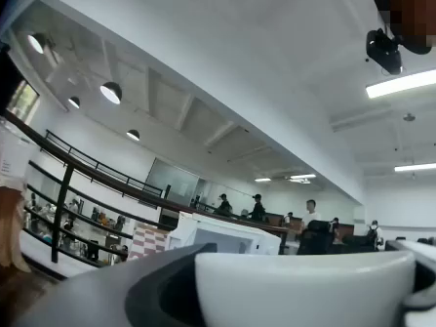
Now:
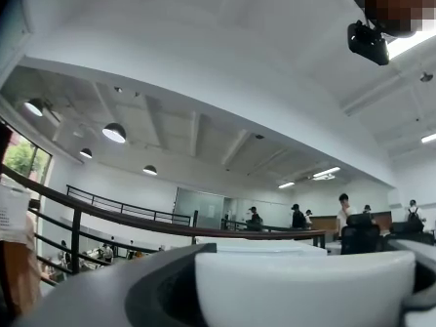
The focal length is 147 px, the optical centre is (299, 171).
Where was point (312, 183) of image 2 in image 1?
[288, 183]
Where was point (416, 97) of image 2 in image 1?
[399, 130]
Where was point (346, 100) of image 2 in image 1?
[336, 117]
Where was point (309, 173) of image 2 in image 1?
[287, 173]
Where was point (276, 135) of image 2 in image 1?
[264, 136]
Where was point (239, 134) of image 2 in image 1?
[228, 122]
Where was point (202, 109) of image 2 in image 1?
[200, 95]
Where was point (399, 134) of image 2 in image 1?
[376, 158]
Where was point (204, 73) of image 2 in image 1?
[213, 64]
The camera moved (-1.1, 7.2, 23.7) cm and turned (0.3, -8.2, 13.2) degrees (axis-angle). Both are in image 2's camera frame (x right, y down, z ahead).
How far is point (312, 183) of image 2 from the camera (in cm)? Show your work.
In image 1: (288, 183)
Lens distortion: small
Corrected for the turn = (288, 183) rotated by (-0.3, 8.2, -13.2) degrees = (312, 184)
Parallax in y = 184 - 183 = 1 px, too small to triangulate
Estimated depth ≈ 650.0 cm
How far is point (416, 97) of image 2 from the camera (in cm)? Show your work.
In image 1: (399, 130)
Lens distortion: too large to triangulate
Estimated depth ≈ 254.9 cm
